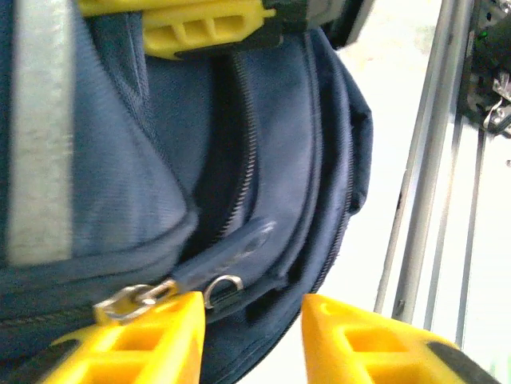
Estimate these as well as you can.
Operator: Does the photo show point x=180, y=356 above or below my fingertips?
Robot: below
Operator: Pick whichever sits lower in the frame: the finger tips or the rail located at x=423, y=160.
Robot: the finger tips
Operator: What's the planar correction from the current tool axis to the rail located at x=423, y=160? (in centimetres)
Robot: right: 15.3 / down: 2.3
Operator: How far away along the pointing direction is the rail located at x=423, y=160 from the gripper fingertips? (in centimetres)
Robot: 19.7
